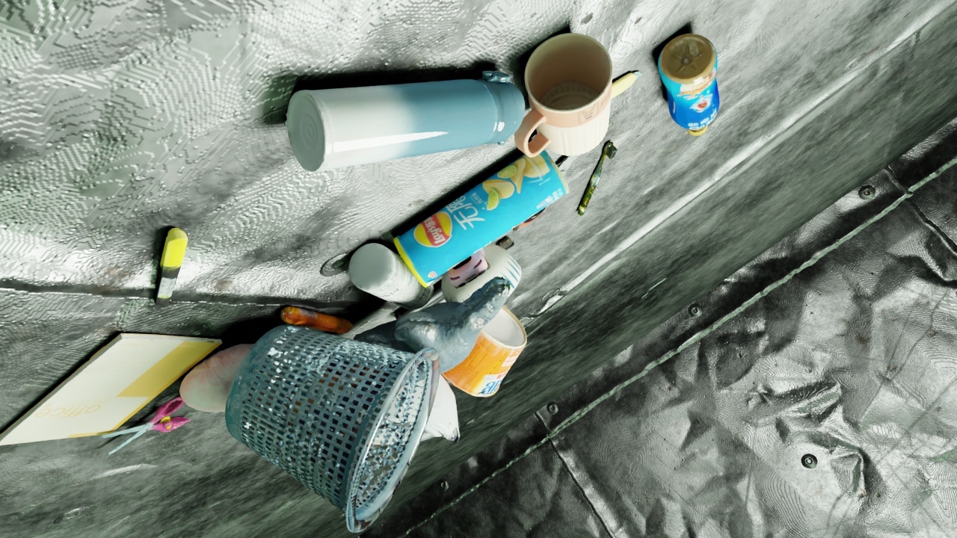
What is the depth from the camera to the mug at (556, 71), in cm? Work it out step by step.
Edges: (564, 33), (564, 155)
Physical size across the view ≈ 12.3 cm
Size in the image = 155 - 33 = 122 px
Focal length ≈ 690 px
Depth = focal length · physical size / size in the image = 690 · 12.3 / 122 = 69.6 cm
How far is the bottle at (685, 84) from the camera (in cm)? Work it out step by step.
Edges: (686, 33), (693, 135)
Physical size across the view ≈ 13.0 cm
Size in the image = √((693 - 686)² + (135 - 33)²) = 102 px
Depth = focal length · physical size / size in the image = 690 · 13.0 / 102 = 87.9 cm
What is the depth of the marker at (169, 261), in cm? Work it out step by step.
Edges: (179, 228), (160, 304)
Physical size across the view ≈ 7.3 cm
Size in the image = √((179 - 160)² + (304 - 228)²) = 78 px
Depth = focal length · physical size / size in the image = 690 · 7.3 / 78 = 64.6 cm
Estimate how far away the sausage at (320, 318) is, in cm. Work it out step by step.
Edges: (280, 313), (352, 327)
Physical size across the view ≈ 9.6 cm
Size in the image = √((352 - 280)² + (327 - 313)²) = 73 px
Depth = focal length · physical size / size in the image = 690 · 9.6 / 73 = 90.7 cm
